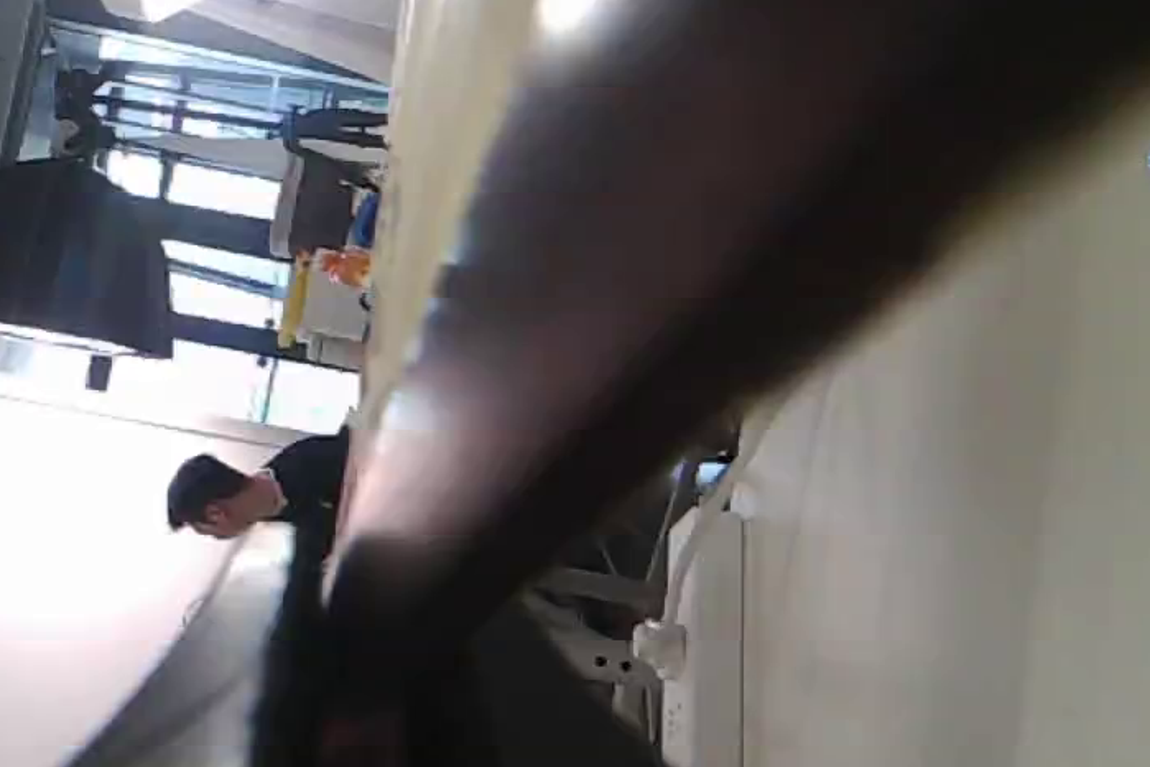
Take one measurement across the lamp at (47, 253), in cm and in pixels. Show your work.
True size ≈ 50.7 cm
Edges: (33, 340), (63, 158)
Apparent size = √((63 − 33)² + (340 − 158)²) = 184 px
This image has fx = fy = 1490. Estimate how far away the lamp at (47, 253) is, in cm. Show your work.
Distance from the camera = focal length × true size / apparent size = 1490 × 50.7 / 184 = 410.6 cm
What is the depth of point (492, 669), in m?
0.09
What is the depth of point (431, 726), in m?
0.08
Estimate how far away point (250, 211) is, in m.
4.75
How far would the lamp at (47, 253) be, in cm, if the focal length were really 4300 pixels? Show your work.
Distance from the camera = focal length × true size / apparent size = 4300 × 50.7 / 184 = 1184.8 cm
